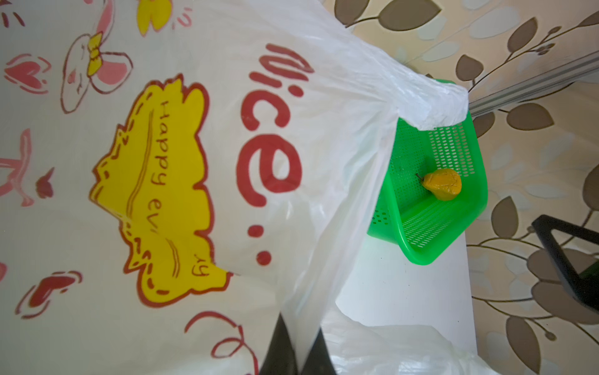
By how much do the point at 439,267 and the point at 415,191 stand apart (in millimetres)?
182

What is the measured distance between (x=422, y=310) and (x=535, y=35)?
23.55 inches

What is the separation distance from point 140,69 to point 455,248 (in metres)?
0.700

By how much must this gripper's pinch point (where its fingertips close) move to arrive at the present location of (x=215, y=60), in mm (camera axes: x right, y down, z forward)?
(-40, -107, 4)

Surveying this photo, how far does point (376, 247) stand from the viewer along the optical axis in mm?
387

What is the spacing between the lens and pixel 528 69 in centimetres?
53.0

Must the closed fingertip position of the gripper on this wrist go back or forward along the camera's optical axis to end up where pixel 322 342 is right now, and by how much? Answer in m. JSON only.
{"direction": "back", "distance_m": 0.028}

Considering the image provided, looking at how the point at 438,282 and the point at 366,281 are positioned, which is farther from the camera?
the point at 438,282

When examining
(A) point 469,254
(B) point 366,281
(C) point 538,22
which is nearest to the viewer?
(B) point 366,281

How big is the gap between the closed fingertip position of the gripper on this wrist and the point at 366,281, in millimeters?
305

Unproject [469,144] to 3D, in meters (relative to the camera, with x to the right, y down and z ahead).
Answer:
(0.423, -0.098, 0.515)

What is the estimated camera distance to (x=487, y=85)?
585mm

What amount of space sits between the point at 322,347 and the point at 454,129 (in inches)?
25.04

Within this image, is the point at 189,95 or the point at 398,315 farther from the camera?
the point at 398,315

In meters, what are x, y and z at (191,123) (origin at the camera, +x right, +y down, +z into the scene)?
(-0.052, -0.029, 0.101)

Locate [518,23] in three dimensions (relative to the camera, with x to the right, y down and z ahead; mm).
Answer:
(445, -309, 422)

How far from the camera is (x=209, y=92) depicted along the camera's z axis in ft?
0.320

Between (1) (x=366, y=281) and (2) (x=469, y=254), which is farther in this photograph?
(2) (x=469, y=254)

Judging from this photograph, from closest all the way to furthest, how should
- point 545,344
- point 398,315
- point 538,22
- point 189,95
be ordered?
1. point 189,95
2. point 398,315
3. point 538,22
4. point 545,344

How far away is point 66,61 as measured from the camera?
0.138 m

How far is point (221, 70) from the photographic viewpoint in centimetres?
9.8

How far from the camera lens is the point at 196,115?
0.328ft

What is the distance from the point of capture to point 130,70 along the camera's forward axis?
4.89 inches

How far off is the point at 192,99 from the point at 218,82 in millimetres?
17

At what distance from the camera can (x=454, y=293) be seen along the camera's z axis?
516 millimetres

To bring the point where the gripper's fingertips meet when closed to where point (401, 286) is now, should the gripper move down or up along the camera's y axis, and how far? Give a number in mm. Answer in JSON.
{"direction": "down", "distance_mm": 132}

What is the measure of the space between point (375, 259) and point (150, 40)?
1.314 ft
